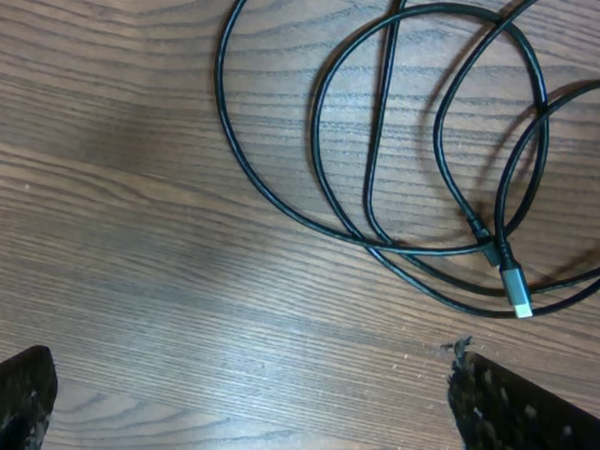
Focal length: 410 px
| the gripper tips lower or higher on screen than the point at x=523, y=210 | lower |
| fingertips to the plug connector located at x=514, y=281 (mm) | 219 |
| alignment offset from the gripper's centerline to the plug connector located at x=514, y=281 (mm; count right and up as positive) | 158, -67 |
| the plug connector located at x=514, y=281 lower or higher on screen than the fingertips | higher |
